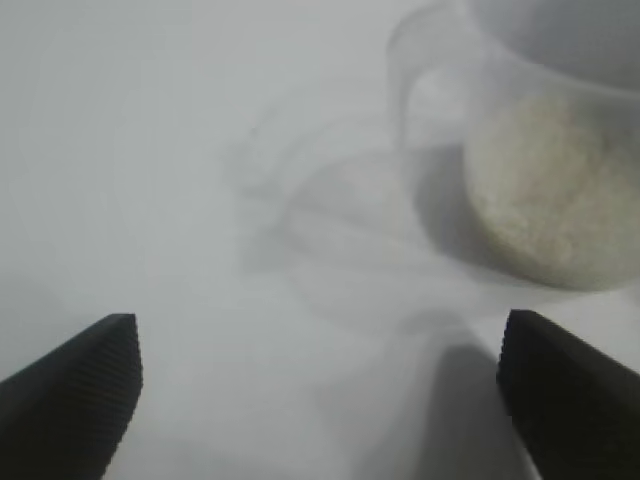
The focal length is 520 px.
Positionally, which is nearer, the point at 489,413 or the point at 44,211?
the point at 489,413

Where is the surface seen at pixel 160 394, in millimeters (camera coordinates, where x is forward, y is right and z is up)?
(147, -47, -48)

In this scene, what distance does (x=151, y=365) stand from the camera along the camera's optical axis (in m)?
0.153

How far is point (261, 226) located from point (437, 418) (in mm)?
85

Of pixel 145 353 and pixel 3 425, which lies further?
pixel 145 353

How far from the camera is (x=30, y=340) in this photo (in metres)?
0.165

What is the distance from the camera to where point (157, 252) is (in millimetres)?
179

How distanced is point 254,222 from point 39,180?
0.098 meters

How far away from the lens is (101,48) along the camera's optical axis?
0.861 ft

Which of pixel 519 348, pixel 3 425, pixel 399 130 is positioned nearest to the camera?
pixel 3 425

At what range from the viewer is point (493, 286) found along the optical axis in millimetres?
153

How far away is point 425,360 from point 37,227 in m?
0.150

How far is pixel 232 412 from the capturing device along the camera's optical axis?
141mm

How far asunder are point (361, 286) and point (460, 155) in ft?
0.206

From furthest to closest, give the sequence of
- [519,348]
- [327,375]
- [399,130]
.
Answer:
1. [399,130]
2. [327,375]
3. [519,348]

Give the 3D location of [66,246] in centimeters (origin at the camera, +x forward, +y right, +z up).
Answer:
(18.7, -9.4, -0.7)

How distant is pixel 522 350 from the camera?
112 millimetres

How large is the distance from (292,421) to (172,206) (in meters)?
0.094

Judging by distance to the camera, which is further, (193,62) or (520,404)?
(193,62)

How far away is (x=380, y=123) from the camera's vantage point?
0.201 m

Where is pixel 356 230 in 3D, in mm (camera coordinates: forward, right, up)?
(172, 10, -1)

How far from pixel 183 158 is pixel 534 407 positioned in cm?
15.5

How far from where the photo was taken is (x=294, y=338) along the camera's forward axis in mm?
152
